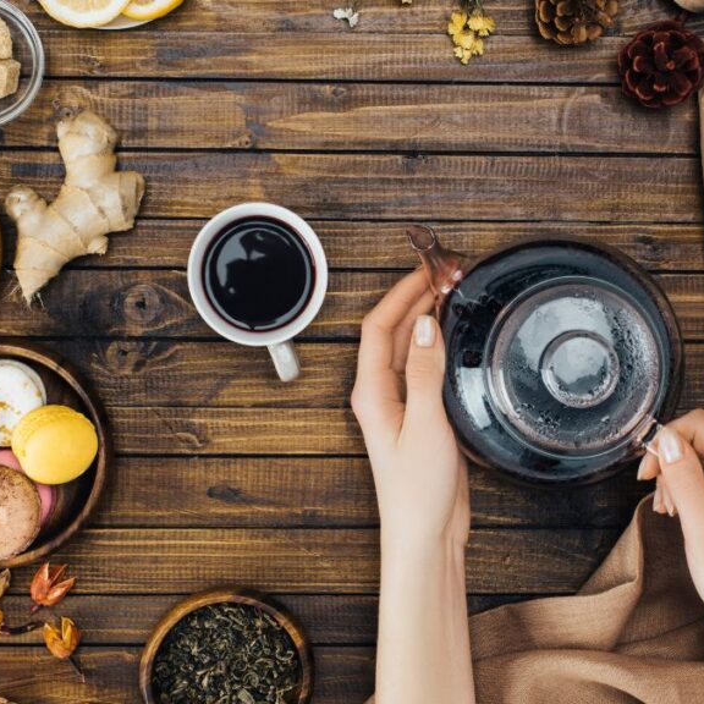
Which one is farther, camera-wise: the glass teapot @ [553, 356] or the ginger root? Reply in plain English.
The ginger root is deeper.

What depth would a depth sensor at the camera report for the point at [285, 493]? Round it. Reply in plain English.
The depth is 0.75 meters.

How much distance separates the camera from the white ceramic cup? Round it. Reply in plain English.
It's 0.69 meters away.

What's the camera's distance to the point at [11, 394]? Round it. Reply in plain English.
Roughly 0.71 meters from the viewpoint.

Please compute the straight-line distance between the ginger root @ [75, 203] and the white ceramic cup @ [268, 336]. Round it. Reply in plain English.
The distance is about 0.14 meters.

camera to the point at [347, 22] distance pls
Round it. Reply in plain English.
About 0.74 meters.

